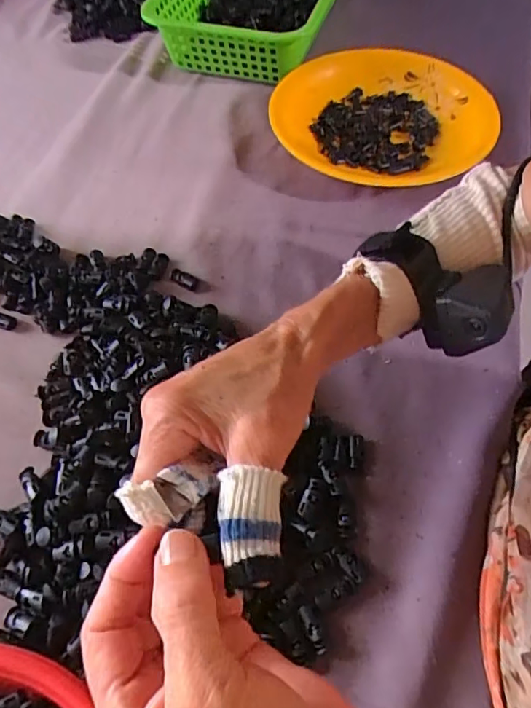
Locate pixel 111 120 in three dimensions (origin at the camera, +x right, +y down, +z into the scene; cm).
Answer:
(-19.1, -29.0, 60.4)

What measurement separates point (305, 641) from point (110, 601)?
173 millimetres

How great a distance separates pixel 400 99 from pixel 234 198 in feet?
0.854

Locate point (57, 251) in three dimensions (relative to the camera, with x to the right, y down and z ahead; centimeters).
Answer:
(-20.4, -10.1, 48.6)

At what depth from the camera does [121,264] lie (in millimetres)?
480

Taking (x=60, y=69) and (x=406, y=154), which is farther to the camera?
(x=60, y=69)

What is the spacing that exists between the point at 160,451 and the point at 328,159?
434 millimetres

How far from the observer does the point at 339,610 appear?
331mm

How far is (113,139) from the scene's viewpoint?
580 mm

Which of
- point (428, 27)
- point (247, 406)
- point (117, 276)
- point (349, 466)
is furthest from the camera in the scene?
point (428, 27)

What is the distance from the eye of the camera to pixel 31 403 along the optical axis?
41.0 cm

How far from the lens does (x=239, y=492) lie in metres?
0.199

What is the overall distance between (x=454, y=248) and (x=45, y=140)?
501mm

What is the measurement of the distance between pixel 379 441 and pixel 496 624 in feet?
0.434

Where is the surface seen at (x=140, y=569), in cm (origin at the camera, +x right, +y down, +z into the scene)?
(-4.8, 8.3, 19.8)

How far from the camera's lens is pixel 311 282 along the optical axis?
481 millimetres

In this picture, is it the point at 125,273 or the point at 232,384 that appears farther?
the point at 125,273

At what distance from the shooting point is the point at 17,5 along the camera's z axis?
2.433ft

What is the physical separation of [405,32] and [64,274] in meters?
0.873

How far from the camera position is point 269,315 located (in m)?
0.455

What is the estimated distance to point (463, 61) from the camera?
1.135m

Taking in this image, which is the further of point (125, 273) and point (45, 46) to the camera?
point (45, 46)

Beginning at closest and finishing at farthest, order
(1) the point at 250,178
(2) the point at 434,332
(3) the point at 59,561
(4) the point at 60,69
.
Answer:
(2) the point at 434,332, (3) the point at 59,561, (1) the point at 250,178, (4) the point at 60,69
